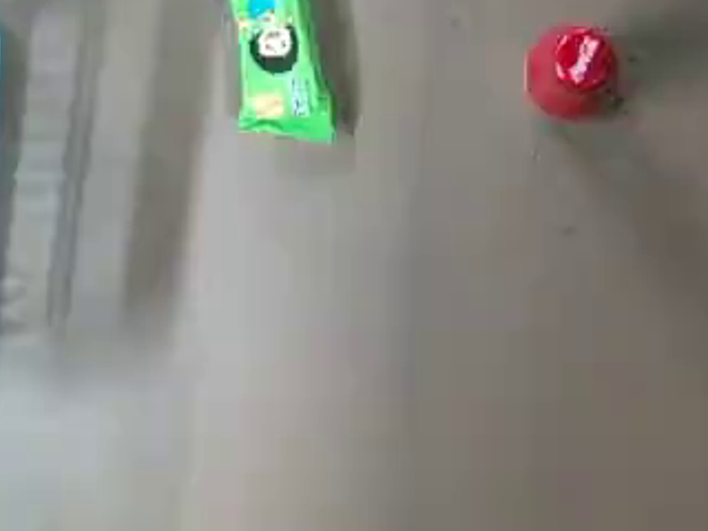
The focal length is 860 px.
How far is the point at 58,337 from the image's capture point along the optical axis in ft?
2.08

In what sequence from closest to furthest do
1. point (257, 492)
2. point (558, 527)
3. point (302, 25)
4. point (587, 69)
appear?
1. point (587, 69)
2. point (302, 25)
3. point (558, 527)
4. point (257, 492)

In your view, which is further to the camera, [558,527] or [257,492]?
[257,492]

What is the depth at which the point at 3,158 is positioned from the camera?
62.6 centimetres

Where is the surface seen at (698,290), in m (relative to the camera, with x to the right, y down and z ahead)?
(0.228, 0.017, 0.542)

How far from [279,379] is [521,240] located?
0.19 m

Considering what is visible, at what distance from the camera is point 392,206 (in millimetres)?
577

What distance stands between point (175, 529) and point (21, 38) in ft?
1.17

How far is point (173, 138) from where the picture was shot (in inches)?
23.66

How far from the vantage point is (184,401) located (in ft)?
2.04

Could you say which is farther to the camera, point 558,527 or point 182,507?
point 182,507

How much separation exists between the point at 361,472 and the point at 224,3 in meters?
0.33

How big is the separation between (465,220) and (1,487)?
387 mm

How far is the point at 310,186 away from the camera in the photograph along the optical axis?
0.59m

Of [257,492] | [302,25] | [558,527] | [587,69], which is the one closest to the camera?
[587,69]

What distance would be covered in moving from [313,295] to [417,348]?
3.13 inches

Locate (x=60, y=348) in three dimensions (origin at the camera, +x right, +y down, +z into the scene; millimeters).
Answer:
(-201, 58, 636)

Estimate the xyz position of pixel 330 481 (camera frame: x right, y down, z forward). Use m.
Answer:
(-0.015, 0.151, 0.610)

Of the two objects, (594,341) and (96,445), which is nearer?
(594,341)

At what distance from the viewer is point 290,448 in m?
0.61

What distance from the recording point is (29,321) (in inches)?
25.13

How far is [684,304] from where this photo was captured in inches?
21.47

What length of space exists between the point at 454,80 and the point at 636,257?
0.549 feet
